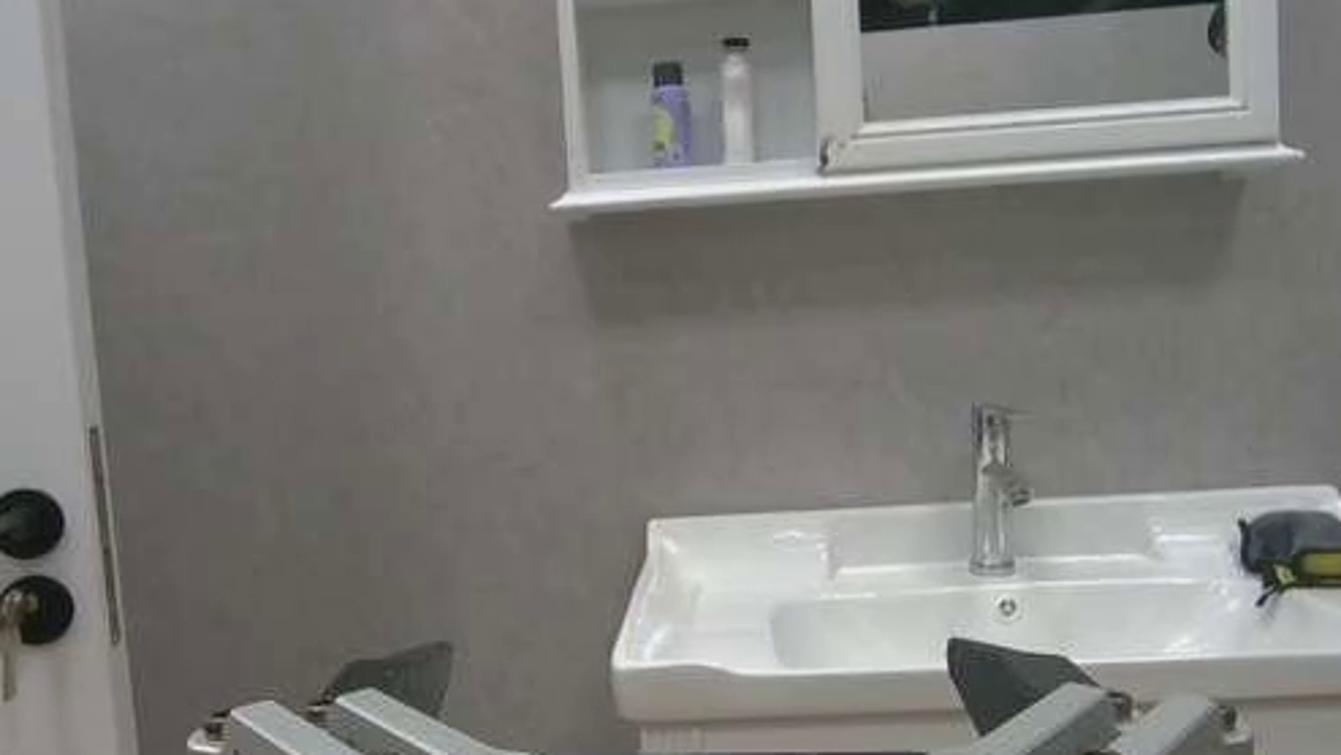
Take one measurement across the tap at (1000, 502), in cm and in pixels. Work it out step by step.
Actual size ≈ 19.0 cm
Edge pixels: (999, 574), (1002, 408)
Size in the image = sqrt((1002 - 999)^2 + (574 - 408)^2) = 166 px
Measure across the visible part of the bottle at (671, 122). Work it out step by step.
Actual size ≈ 12.0 cm
Edge pixels: (671, 61), (671, 167)
Size in the image = 167 - 61 = 106 px
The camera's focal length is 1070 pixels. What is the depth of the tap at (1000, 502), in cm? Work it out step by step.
Distance from the camera = focal length * actual size / size in the image = 1070 * 19.0 / 166 = 122.5 cm
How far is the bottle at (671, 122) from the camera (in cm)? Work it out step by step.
Distance from the camera = focal length * actual size / size in the image = 1070 * 12.0 / 106 = 121.1 cm
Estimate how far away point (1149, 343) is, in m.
1.252
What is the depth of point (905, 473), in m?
1.288
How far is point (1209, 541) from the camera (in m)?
1.206
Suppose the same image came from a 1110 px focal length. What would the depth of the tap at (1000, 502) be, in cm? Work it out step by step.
Distance from the camera = focal length * actual size / size in the image = 1110 * 19.0 / 166 = 127.0 cm
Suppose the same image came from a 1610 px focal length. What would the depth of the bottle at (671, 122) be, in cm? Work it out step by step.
Distance from the camera = focal length * actual size / size in the image = 1610 * 12.0 / 106 = 182.3 cm
